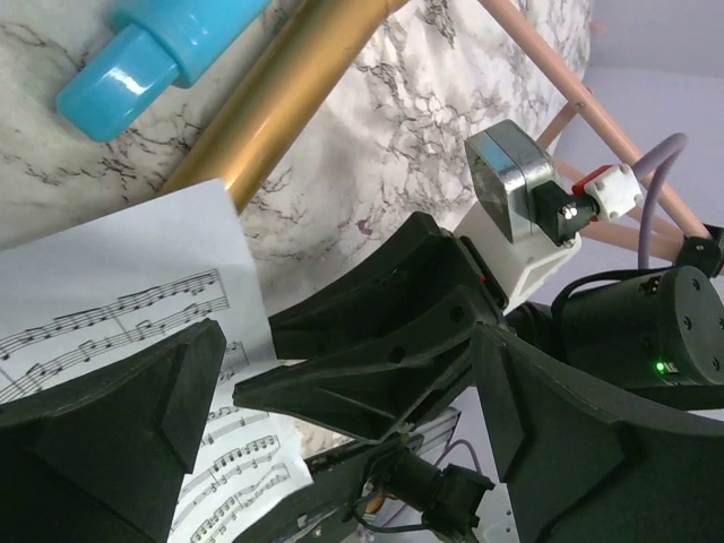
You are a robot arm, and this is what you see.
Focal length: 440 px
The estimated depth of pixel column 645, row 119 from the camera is thirty-three inches.
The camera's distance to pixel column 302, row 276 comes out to twelve inches.
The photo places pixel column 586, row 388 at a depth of three inches.
